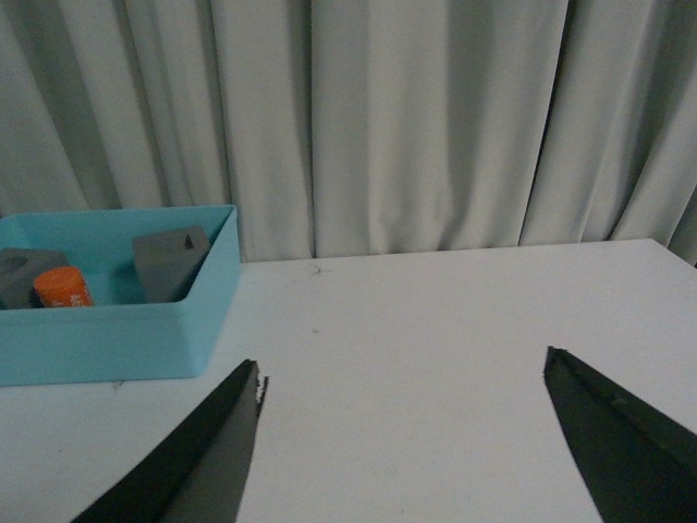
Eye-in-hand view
The depth of point (430,138) is 59cm.
The depth of point (679,165) is 62cm.
The depth of point (170,253) is 52cm.
The depth of point (29,461) is 38cm.
The depth of point (349,220) is 64cm.
The depth of point (563,329) is 52cm.
Looking through the camera, point (207,107) is about 54cm away.
